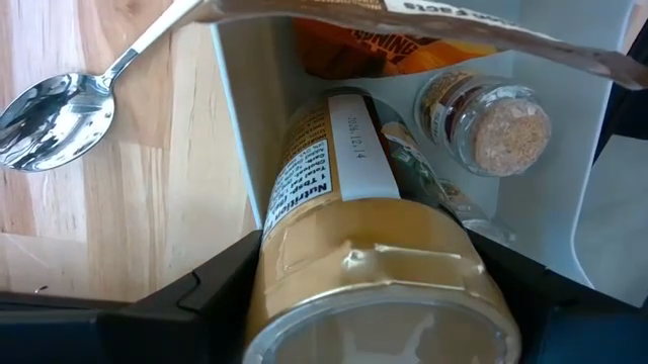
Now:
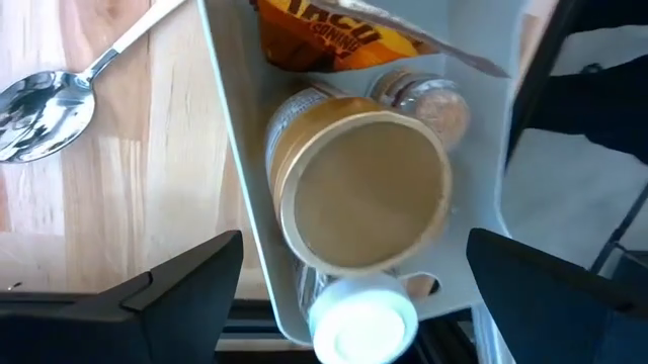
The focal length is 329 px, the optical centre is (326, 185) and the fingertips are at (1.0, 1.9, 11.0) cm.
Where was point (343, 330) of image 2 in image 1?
out of view
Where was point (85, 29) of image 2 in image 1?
[104, 27]
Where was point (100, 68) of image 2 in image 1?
[120, 69]
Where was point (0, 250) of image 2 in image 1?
[27, 254]
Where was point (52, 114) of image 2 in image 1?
[65, 123]
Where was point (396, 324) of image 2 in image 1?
out of view
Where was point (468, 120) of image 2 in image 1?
[548, 135]
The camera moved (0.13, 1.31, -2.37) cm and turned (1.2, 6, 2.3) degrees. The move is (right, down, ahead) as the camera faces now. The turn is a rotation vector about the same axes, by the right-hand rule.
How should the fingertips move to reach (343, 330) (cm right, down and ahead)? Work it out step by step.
Same point in image 1: out of view, so can't triangulate
Depth ≈ 12.8 cm
Right of the camera = (x - centre x) × depth / focal length = (343 - 326) × 12.8 / 329 = 0.7 cm
Down from the camera = (y - centre y) × depth / focal length = (330 - 185) × 12.8 / 329 = 5.6 cm
From the fingertips = (right, down, depth) - fingertips = (0.7, 5.6, 12.8) - (1.0, 1.9, 11.0) = (-0.3, 3.7, 1.8) cm
Between the fingers? no
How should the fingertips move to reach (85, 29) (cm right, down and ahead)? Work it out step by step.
Same point in image 1: (104, 27)
Lens distortion: small
Corrected for the turn = (104, 27) rotated by (-1.2, -6, -2.3) degrees = (46, 33)
Disparity in x = 46 - 85 = -39 px
Pixels from centre = 46 - 326 = -280 px
Depth = (focal length × move right - pixels from centre × move ahead) / disparity = (329 × 0.13 - (-280) × (-2.37)) / (-39) = (42.77 - 663.6) / (-39) = -620.83 / (-39) = 15.9 cm
Right of the camera ≈ -11.8 cm
Down from the camera ≈ -7.6 cm
From the fingertips = (right, down, depth) - fingertips = (-11.8, -7.6, 15.9) - (1.0, 1.9, 11.0) = (-12.8, -9.5, 4.9) cm
Between the fingers? no
